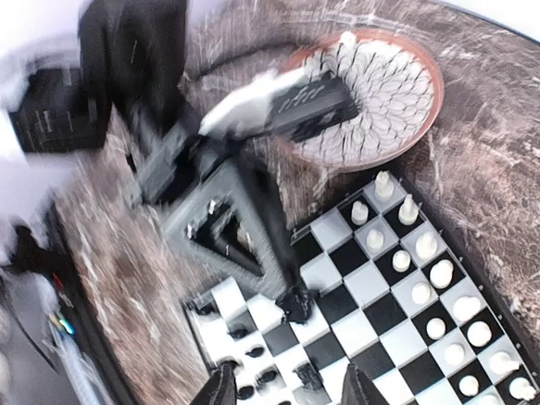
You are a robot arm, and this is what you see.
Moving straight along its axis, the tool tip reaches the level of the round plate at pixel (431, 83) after 28 cm.
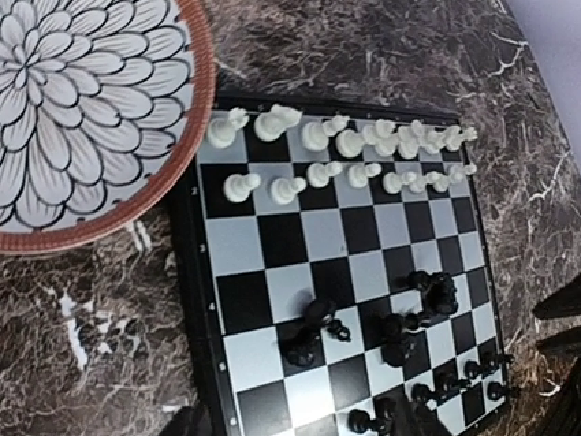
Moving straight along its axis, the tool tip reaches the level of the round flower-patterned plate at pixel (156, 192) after 14 cm.
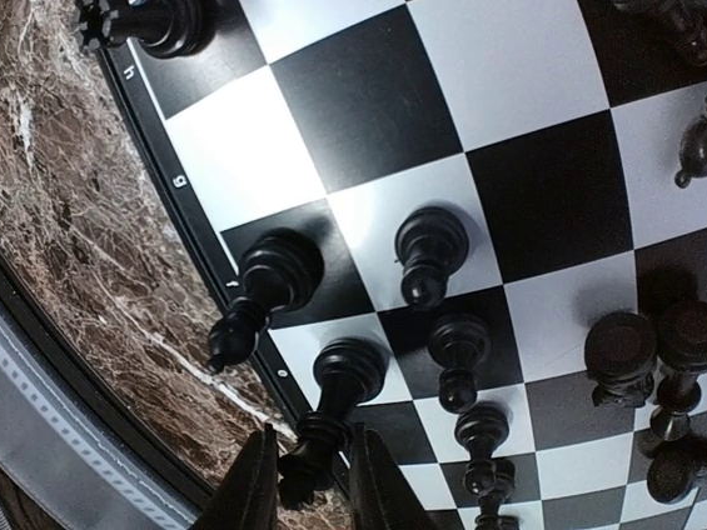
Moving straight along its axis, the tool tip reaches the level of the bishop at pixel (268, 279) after 2 cm.
